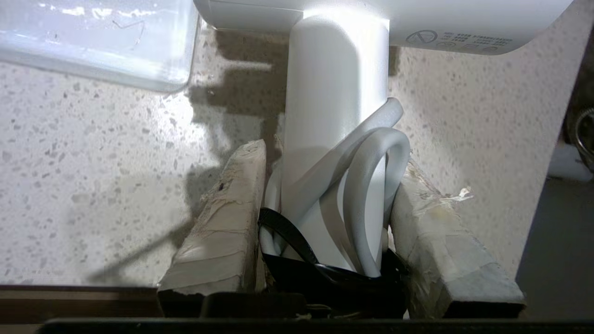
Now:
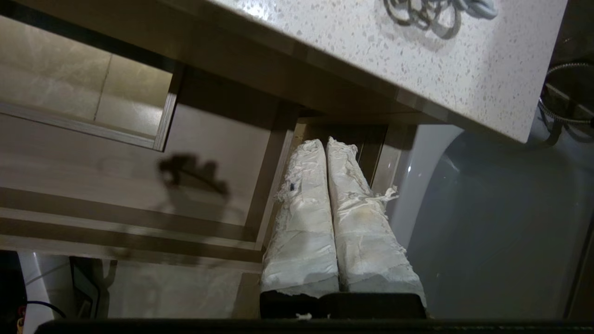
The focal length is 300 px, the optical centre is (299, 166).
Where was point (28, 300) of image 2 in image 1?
out of view
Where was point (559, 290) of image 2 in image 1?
out of view
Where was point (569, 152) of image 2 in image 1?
out of view
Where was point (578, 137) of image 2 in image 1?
out of view
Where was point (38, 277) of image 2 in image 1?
out of view
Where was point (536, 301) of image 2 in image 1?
out of view
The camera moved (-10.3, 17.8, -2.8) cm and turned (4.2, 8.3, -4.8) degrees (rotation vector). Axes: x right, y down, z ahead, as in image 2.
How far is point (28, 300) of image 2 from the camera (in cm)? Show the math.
Match in image 1: out of view, so can't triangulate
Depth ~ 63.0 cm
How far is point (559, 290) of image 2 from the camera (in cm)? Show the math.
Match in image 1: out of view, so can't triangulate
Depth ~ 78.0 cm
